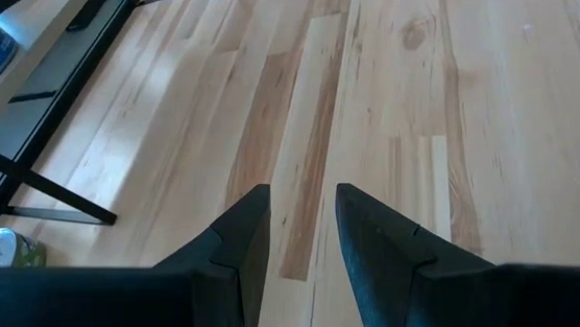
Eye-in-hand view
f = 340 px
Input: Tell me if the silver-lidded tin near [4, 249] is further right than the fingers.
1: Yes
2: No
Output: 2: No
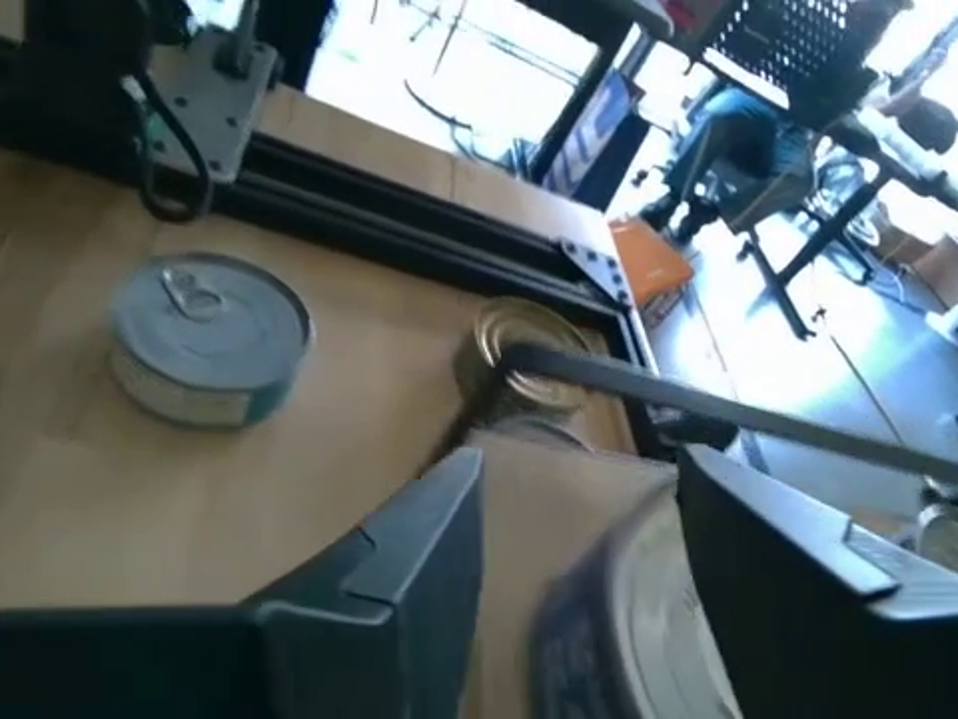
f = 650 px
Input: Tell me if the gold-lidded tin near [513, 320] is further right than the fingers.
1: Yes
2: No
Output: 2: No
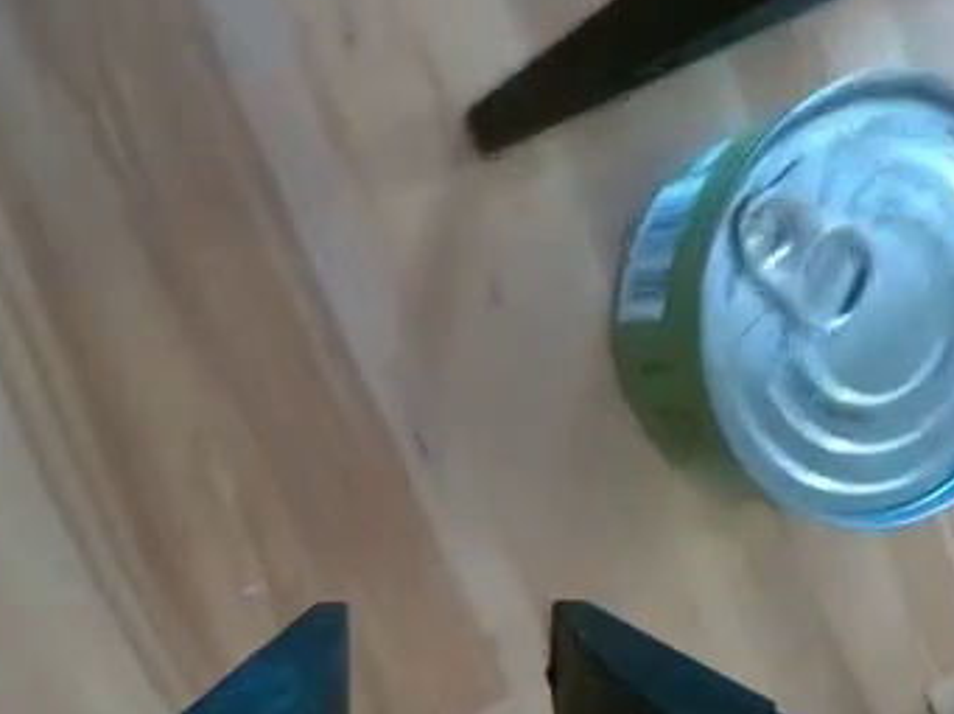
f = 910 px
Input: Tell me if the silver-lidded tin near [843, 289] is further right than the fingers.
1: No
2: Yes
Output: 2: Yes
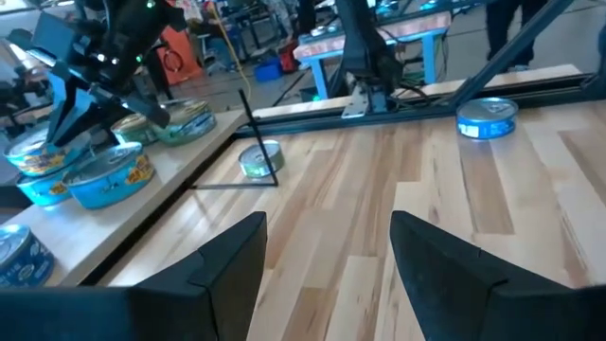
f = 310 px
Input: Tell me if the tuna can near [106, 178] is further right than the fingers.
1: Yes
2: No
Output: 2: No
